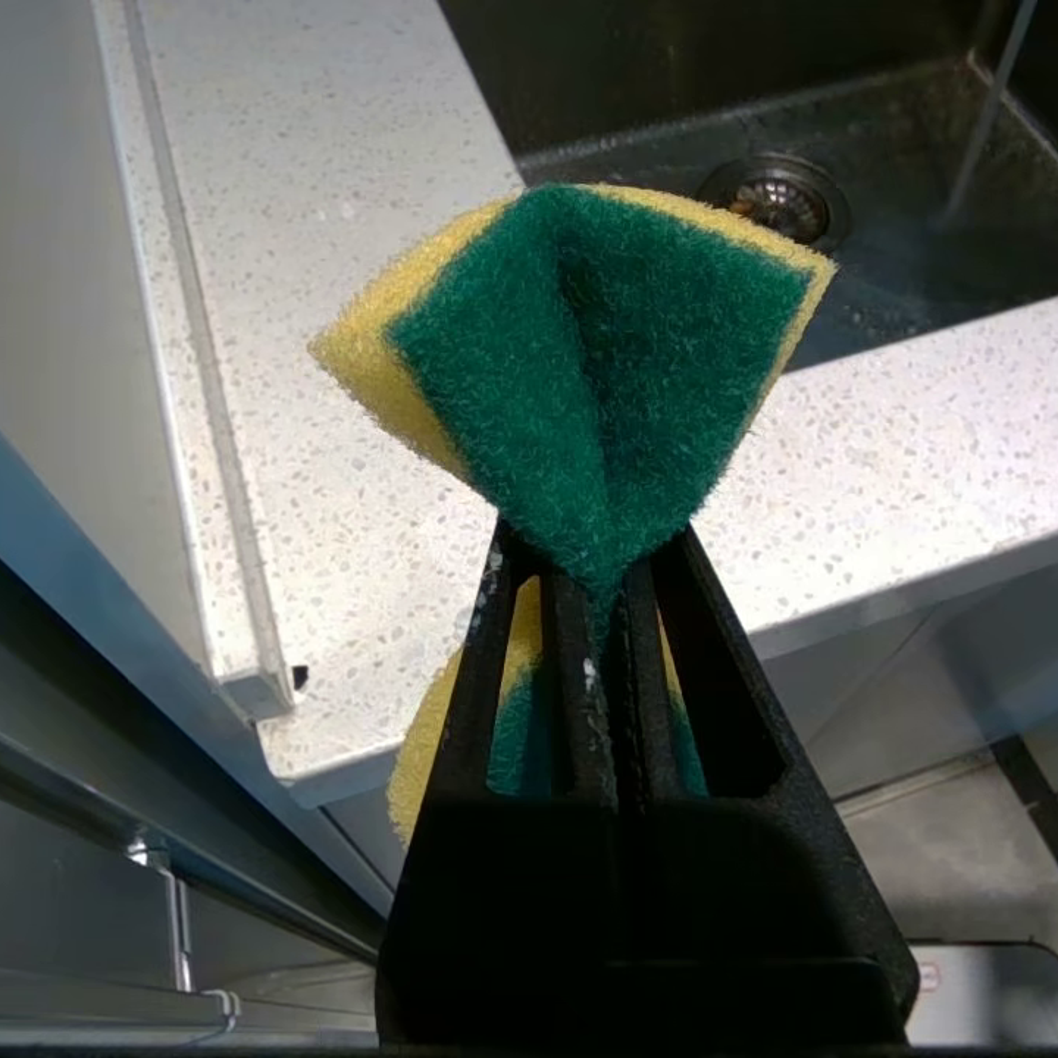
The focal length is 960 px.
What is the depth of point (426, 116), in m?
0.470
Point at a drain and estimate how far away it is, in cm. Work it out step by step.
Position in the image: (775, 188)
Edges: (720, 166), (848, 221)
Apparent span = √((848 - 720)² + (221 - 166)²) = 139 px
True span ≈ 11.1 cm
Depth = focal length × true span / apparent span = 960 × 11.1 / 139 = 76.7 cm
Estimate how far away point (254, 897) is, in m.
0.449
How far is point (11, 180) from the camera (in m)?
0.226
